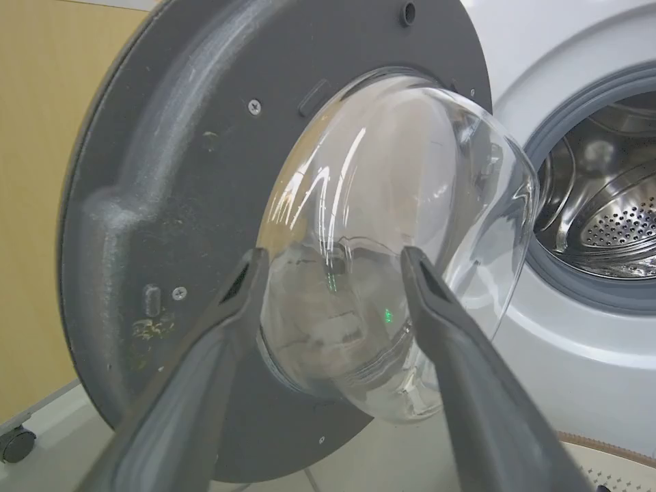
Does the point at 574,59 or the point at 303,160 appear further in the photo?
the point at 574,59

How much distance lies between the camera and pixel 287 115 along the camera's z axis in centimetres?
20.0

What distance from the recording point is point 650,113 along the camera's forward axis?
59.5cm

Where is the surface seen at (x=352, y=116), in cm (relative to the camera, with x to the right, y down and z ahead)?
(1.6, -8.3, 21.3)

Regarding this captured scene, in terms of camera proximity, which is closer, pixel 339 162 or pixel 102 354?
pixel 102 354

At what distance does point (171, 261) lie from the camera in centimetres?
17.5

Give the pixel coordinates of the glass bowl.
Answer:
(386, 240)

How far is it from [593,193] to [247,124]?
33.34 inches

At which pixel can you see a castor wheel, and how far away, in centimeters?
(9,444), 61.7 centimeters

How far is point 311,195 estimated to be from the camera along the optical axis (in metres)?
0.21

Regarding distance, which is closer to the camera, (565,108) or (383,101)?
(383,101)

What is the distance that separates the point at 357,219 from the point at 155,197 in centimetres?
11.2

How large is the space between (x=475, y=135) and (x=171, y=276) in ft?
0.75

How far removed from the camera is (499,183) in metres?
0.26

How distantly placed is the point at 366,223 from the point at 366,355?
0.09 m

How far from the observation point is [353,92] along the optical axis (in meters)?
0.22

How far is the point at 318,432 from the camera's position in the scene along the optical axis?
0.930ft

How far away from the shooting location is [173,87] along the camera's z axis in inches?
6.44

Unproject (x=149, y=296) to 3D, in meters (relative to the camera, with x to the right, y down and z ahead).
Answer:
(-0.090, 0.026, 0.171)
